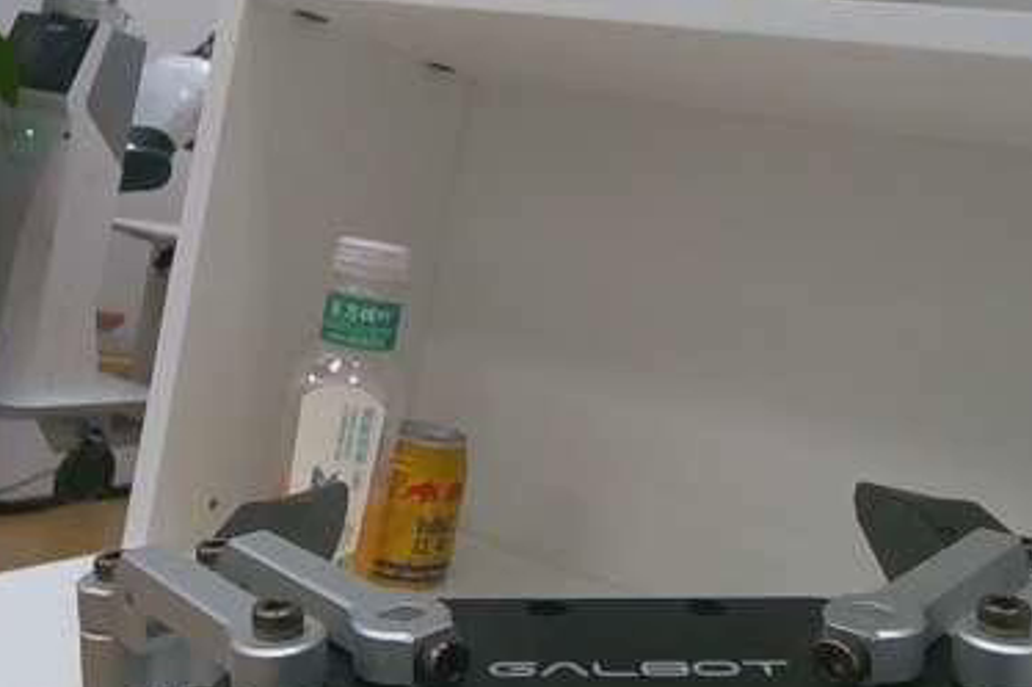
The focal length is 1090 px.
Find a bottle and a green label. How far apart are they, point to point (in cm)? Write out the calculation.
Bottle: at (351, 379), depth ≈ 57.4 cm
Green label: at (362, 324), depth ≈ 57.9 cm
Offset across the image ≈ 2.9 cm
Depth offset = 57.9 - 57.4 = 0.5 cm
Straight-line distance = √(offset across the image² + depth offset²) = √(2.9² + 0.5²) = 2.9 cm
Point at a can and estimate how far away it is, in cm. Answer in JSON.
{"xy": [429, 459], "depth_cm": 64.4}
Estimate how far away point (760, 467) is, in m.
0.69
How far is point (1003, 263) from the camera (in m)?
0.63
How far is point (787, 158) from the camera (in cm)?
69.6
